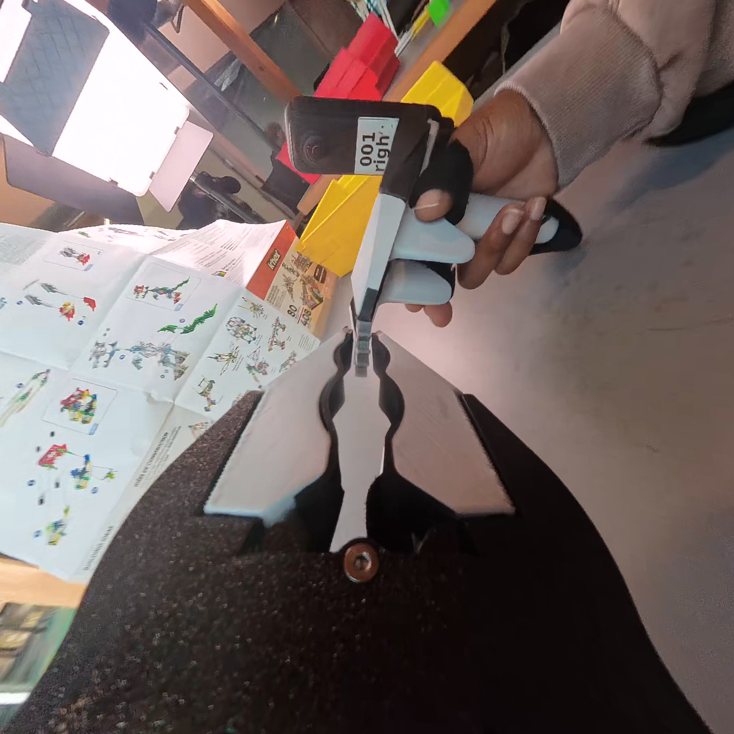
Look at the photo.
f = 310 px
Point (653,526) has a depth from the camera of 13.0 cm.
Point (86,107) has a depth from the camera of 47.0 cm.
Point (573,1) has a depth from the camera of 18.2 cm.
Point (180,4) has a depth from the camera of 354.8 cm.
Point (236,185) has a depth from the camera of 317.8 cm.
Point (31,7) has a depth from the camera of 36.5 cm.
